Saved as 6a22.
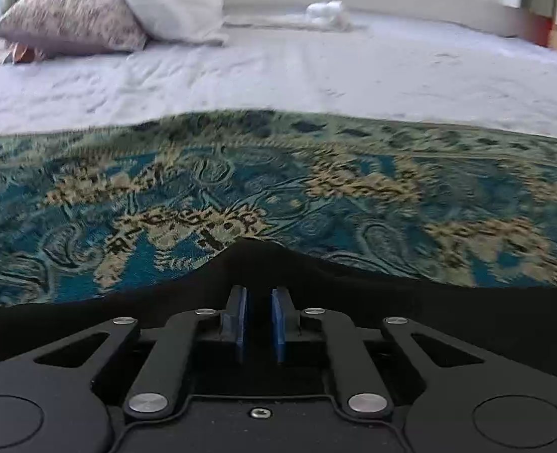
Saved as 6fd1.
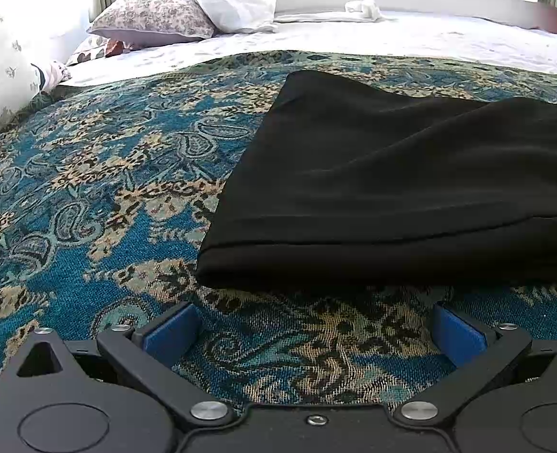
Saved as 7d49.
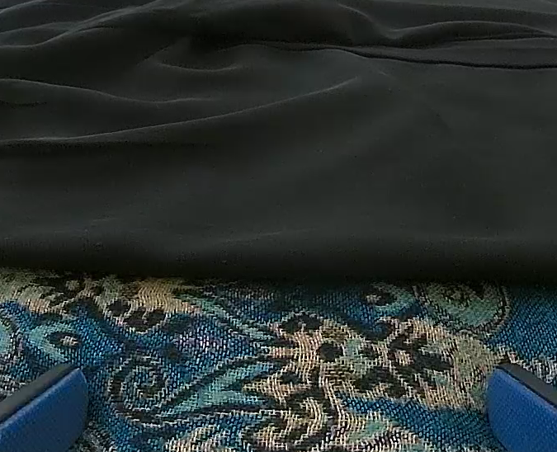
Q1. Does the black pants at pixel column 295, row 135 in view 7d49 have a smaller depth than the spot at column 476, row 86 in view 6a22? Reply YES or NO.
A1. YES

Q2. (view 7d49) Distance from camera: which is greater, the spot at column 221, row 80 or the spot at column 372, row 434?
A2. the spot at column 221, row 80

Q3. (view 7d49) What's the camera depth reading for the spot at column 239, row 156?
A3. approx. 239 mm

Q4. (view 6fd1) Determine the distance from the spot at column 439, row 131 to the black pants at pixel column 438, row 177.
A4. approx. 43 mm

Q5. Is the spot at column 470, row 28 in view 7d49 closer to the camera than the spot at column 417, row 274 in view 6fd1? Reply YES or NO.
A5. NO

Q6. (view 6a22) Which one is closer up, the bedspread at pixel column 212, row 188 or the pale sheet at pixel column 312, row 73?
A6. the bedspread

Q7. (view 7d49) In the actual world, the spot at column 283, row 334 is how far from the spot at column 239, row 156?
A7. approx. 93 mm

